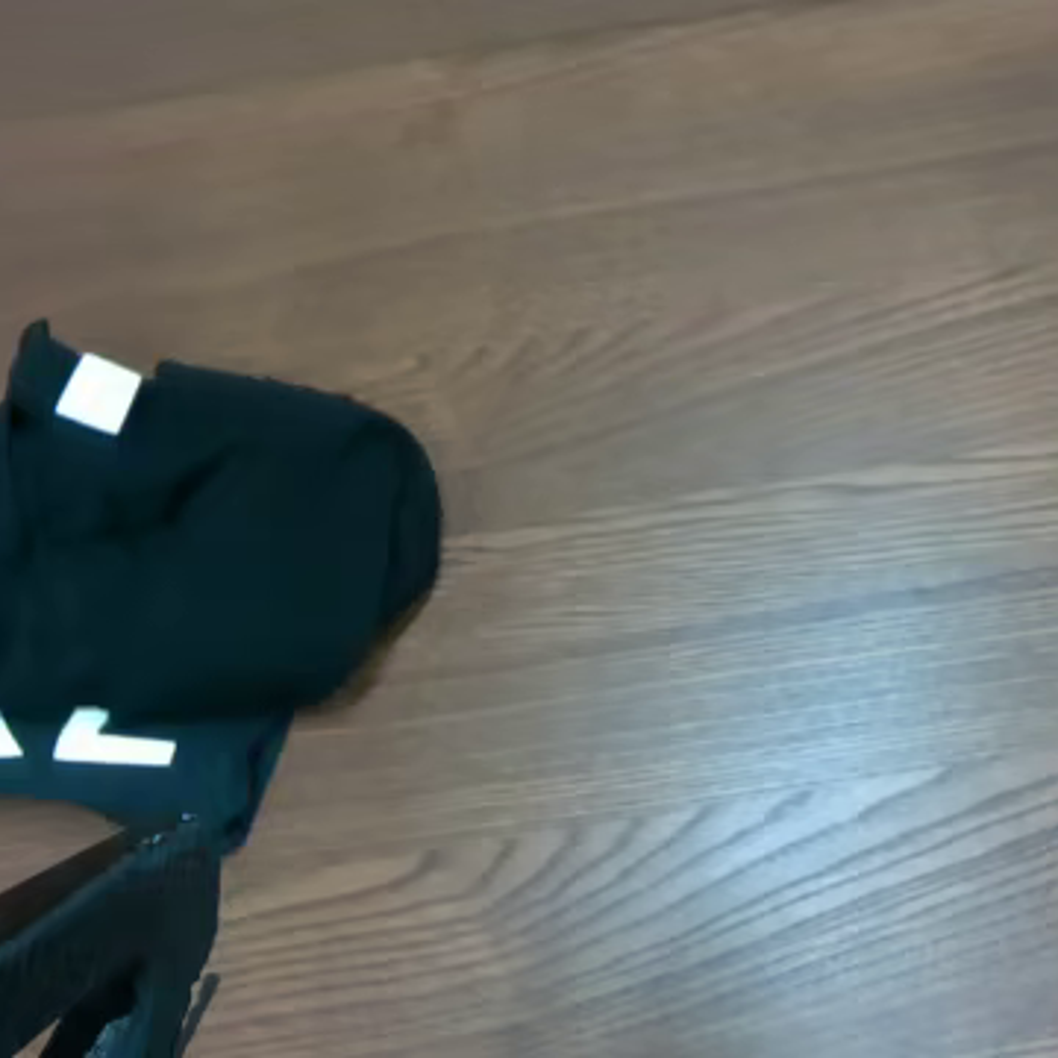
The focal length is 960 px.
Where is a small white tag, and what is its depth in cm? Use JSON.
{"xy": [98, 395], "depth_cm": 43.5}
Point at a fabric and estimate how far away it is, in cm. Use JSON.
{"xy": [163, 571], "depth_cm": 44.2}
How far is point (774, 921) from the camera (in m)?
0.43
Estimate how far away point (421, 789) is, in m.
0.46
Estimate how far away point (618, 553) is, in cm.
51.0
